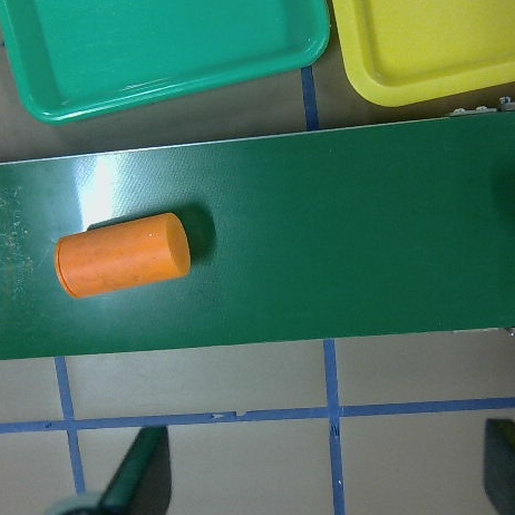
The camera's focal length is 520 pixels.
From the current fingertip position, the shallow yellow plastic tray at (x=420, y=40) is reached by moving 0.093 meters to the right, 0.192 meters up and 0.269 meters forward.
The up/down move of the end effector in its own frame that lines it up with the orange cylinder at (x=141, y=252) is 0.033 meters up.
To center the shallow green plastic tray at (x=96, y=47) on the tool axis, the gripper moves 0.168 meters to the left and 0.192 meters up.
